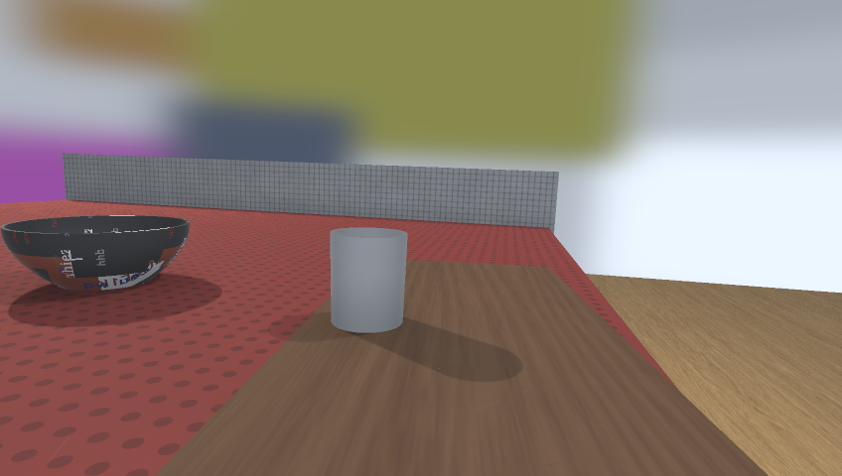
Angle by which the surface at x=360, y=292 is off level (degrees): 89
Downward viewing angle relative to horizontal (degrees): 8
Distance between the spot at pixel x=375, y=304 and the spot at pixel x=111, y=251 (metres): 0.205
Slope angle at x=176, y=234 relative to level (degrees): 81
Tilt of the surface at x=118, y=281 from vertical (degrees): 48
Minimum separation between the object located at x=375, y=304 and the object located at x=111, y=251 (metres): 0.152
